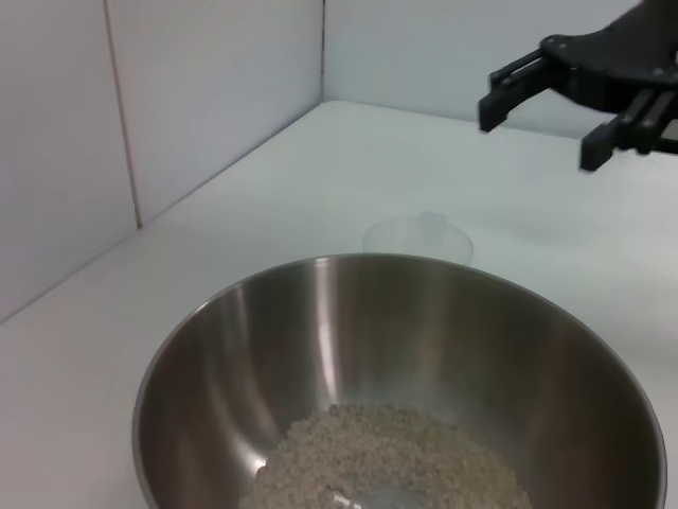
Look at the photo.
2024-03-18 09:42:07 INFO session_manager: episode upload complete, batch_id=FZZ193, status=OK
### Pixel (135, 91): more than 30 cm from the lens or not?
Yep.

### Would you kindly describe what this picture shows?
A metal bowl holding pale, grainy material sits on a white surface, with a clear round object behind it and part of a black gripper at the upper right.

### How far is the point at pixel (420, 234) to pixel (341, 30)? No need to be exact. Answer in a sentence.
distance from the point at pixel (420, 234) to pixel (341, 30) is roughly 37 cm

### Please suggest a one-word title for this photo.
Bowl

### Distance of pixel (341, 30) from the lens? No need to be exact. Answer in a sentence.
Pixel (341, 30) sits 83 cm from the camera.

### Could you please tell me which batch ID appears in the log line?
FZZ193

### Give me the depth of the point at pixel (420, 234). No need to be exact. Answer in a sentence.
Looking through the camera, the point at pixel (420, 234) is about 58 cm away.

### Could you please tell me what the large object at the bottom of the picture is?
A shiny metal bowl

